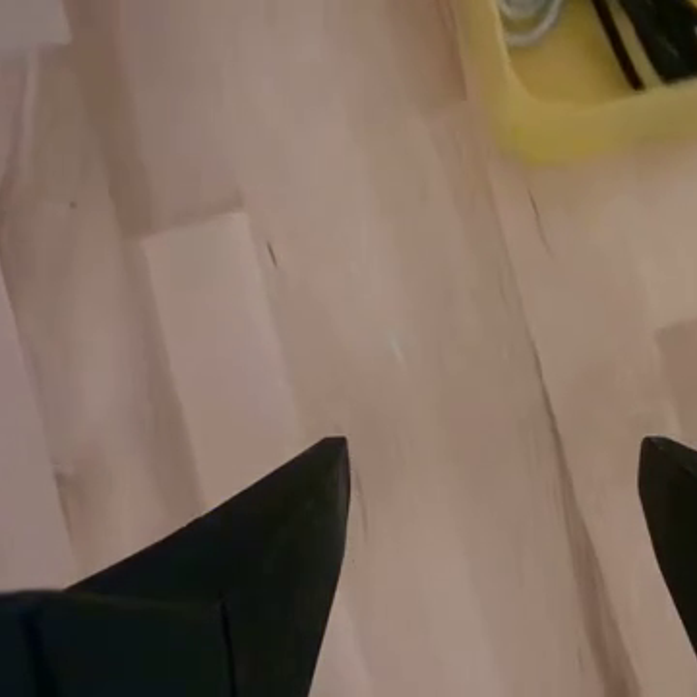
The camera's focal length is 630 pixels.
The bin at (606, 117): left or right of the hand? right
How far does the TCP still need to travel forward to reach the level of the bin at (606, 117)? 10.6 centimetres
